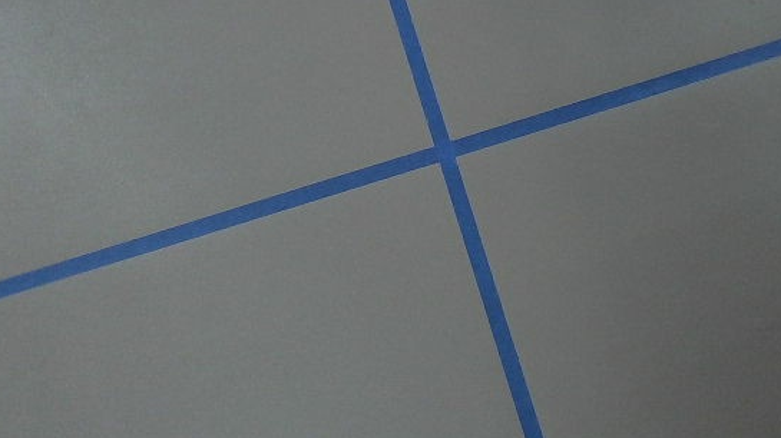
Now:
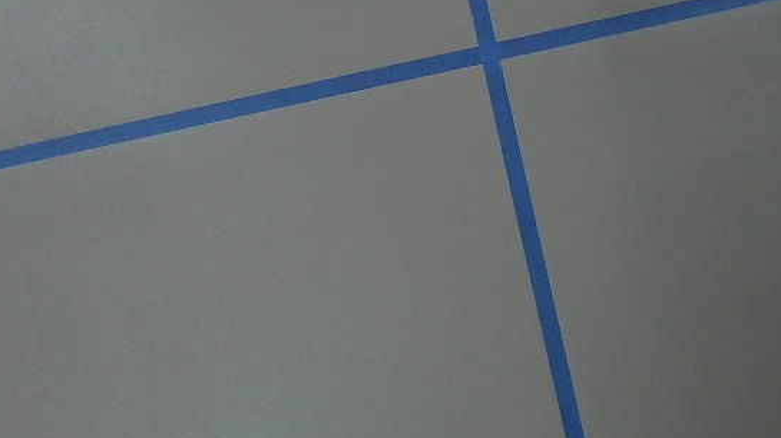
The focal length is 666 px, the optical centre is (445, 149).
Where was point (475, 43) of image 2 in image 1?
[431, 144]
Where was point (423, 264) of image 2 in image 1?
[400, 356]
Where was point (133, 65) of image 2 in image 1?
[118, 191]
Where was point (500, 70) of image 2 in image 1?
[457, 167]
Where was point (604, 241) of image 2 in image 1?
[568, 319]
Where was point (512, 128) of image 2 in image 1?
[472, 219]
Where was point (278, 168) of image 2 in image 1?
[257, 276]
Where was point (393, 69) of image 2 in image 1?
[357, 174]
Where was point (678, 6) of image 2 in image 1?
[615, 94]
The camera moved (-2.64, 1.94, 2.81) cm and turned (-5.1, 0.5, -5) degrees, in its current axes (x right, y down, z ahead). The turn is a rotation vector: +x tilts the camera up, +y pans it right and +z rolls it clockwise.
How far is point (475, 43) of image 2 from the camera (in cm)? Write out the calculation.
Same point in image 1: (431, 144)
Lens distortion: small
Without the rotation = (431, 144) rotated by (5.1, -0.5, 5) degrees = (428, 83)
Shift in x = 428 - 475 = -47 px
Pixels from centre = 428 - 445 = -17 px
Depth = (focal length × move right - pixels from centre × move ahead) / shift = (666 × (-2.64) - (-17) × 2.81) / (-47) = (-1758.24 - (-47.77)) / (-47) = -1710.47 / (-47) = 36.4 cm
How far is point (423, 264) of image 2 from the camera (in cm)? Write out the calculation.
Same point in image 1: (400, 356)
Lens distortion: small
Without the rotation = (400, 356) rotated by (5.1, -0.5, 5) degrees = (380, 288)
Shift in x = 380 - 423 = -43 px
Pixels from centre = 380 - 445 = -65 px
Depth = (focal length × move right - pixels from centre × move ahead) / shift = (666 × (-2.64) - (-65) × 2.81) / (-43) = (-1758.24 - (-182.65)) / (-43) = -1575.59 / (-43) = 36.6 cm
